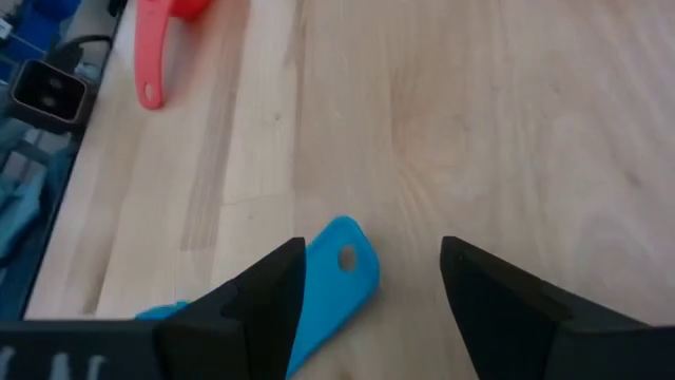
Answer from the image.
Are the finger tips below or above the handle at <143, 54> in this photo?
The finger tips appear below the handle at <143, 54> in the photo.
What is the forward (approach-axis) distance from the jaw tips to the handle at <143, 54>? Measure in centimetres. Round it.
Approximately 16 centimetres.
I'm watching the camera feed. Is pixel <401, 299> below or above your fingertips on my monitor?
Pixel <401, 299> appears below the fingertips in the camera image.
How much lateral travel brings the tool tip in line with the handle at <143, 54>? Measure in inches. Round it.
Something like 6 inches left.
